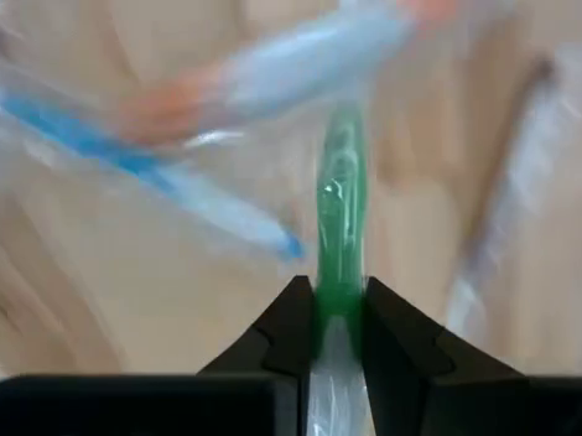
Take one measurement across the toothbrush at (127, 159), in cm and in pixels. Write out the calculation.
True span ≈ 12.4 cm
Edges: (5, 96), (303, 250)
Span in the image = √((303 - 5)² + (250 - 96)²) = 335 px
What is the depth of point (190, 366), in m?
0.191
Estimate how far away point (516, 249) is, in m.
0.238
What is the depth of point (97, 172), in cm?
14.5
